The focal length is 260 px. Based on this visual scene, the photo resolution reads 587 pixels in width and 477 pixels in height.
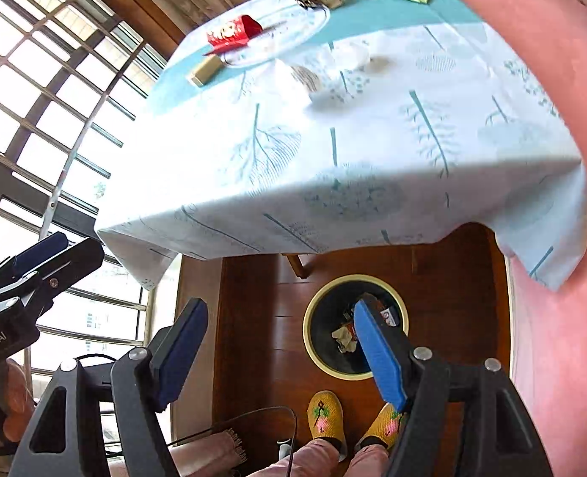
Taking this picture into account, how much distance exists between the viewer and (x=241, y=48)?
0.375 metres

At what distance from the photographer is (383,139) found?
204 mm

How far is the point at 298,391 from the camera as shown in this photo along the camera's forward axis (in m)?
0.812

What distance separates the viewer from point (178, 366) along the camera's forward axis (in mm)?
79

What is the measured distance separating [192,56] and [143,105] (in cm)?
16.3

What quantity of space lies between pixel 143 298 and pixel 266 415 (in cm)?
62.7

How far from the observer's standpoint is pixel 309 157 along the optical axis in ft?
0.747

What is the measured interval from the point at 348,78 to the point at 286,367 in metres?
0.889

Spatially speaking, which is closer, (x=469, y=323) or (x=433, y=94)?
(x=433, y=94)

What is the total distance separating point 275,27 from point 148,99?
32.8 centimetres

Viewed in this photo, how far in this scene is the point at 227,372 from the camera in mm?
936

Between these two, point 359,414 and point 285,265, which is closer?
point 359,414

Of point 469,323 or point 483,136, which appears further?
point 469,323

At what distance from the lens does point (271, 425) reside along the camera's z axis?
0.798m

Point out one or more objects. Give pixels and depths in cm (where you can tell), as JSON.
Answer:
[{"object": "cable", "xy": [248, 413]}, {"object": "red packet", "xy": [232, 32], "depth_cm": 36.8}]

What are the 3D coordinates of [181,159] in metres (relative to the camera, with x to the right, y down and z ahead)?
(-0.147, -0.103, 0.310)

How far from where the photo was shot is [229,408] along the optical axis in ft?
2.876

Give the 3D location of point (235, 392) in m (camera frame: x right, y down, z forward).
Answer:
(-0.220, 0.613, 0.892)
